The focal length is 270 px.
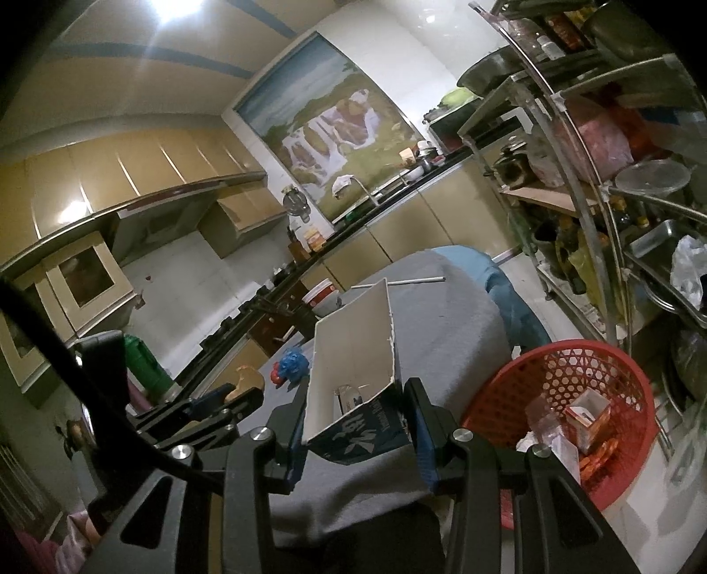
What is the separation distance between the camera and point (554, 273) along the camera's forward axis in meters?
0.848

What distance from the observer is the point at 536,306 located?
1.090 meters

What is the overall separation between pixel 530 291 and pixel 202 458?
58.43 inches

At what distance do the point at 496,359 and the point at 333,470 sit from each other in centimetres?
25.6

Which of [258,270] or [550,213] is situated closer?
[550,213]

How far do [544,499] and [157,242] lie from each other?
6.332ft

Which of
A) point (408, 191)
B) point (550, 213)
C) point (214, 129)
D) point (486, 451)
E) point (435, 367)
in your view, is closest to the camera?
point (486, 451)

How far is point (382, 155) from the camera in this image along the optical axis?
1.964m

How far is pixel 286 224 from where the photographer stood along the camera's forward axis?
2.383 m

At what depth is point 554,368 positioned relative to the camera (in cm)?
28.7

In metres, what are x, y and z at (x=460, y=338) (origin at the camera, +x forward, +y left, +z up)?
(0.349, -0.138, -0.039)

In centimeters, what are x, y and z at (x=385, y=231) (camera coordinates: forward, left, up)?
(172.1, -17.5, 52.0)

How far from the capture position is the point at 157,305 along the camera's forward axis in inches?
50.78

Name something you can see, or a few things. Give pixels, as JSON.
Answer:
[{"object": "box", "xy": [353, 375]}]

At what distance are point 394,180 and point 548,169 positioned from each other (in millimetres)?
1671

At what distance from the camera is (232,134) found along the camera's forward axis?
1.972m

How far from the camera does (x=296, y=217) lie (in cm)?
235.3

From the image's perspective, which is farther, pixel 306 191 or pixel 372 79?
pixel 306 191
